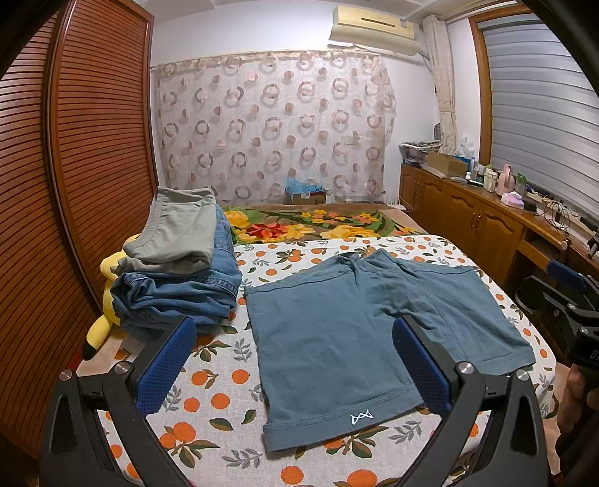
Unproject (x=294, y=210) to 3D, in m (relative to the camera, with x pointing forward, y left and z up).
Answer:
(1.460, 0.032, 0.207)

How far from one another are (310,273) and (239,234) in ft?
2.828

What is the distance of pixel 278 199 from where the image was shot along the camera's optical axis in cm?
215.6

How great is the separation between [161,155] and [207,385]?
2.253 m

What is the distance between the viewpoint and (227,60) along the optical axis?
1.560m

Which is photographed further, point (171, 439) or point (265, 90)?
point (265, 90)

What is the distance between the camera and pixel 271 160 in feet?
6.580

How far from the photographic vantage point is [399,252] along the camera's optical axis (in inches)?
18.42

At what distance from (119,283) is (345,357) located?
0.939ft

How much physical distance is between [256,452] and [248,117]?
214.6cm

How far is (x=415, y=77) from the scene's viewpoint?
1.718m

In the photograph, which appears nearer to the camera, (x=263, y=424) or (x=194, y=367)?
(x=263, y=424)

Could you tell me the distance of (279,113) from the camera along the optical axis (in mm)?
1836

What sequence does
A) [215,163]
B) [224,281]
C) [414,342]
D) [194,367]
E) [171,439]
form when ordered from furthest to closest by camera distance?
[215,163] → [224,281] → [194,367] → [171,439] → [414,342]

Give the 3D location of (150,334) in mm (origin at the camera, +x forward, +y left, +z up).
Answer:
(254, 200, -120)

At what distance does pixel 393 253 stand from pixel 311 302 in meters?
0.227

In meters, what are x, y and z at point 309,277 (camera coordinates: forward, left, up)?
(0.393, -0.017, -0.057)

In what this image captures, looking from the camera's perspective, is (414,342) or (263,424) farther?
(263,424)

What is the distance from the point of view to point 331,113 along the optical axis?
1873mm

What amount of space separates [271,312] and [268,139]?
1911 millimetres

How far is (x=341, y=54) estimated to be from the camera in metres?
1.614

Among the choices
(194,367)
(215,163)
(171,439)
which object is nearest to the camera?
(171,439)

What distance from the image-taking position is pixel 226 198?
2.104 m
